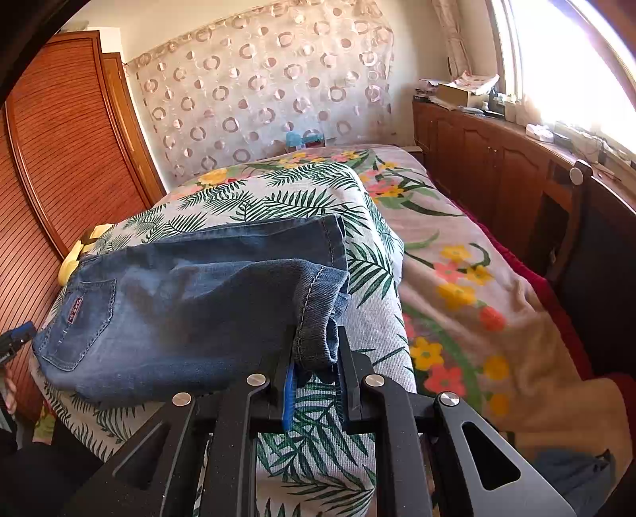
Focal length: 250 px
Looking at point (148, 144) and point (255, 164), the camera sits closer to point (255, 164).
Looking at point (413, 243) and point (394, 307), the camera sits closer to point (394, 307).
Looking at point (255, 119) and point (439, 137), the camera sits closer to point (439, 137).
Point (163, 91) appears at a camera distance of 1.4 metres.
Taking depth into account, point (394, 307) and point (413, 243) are 0.5 metres apart.
